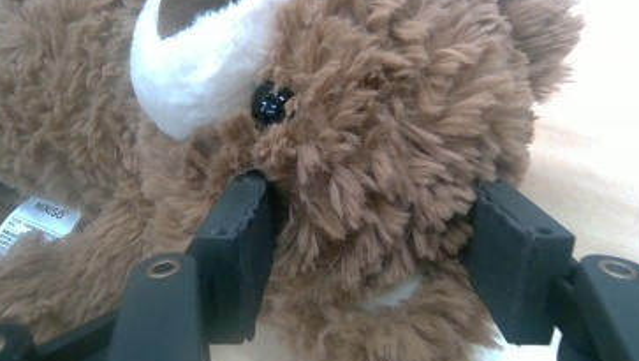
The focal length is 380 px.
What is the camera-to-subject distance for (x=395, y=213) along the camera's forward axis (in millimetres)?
85

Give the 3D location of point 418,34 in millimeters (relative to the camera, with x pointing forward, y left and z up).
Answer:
(83, -22, 32)

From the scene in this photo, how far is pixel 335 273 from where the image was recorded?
9.2 cm

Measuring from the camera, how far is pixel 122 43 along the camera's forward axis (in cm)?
14.8

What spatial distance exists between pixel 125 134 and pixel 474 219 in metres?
0.136

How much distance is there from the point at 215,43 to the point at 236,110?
16 millimetres

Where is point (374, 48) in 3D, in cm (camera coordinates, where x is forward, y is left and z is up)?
(8.3, -1.2, 2.9)

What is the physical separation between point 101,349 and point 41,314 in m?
0.098

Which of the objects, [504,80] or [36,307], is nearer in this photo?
[504,80]

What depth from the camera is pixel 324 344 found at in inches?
3.80

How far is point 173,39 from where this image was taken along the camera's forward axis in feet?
0.309

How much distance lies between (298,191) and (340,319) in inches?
1.37

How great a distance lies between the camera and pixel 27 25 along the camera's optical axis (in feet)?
0.507

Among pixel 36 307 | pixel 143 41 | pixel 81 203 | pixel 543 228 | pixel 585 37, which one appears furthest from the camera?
pixel 585 37

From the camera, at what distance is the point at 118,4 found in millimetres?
150

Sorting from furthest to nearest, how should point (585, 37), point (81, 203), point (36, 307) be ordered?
point (585, 37), point (81, 203), point (36, 307)

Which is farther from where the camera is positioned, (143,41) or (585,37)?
(585,37)

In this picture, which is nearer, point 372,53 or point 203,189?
point 372,53

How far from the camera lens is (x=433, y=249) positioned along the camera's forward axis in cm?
9.1

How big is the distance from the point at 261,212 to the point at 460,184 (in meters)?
0.045

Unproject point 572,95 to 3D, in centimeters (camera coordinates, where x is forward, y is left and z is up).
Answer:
(18.7, -12.8, 4.2)

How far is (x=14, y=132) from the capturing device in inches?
6.45

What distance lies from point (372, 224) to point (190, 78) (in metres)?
0.056
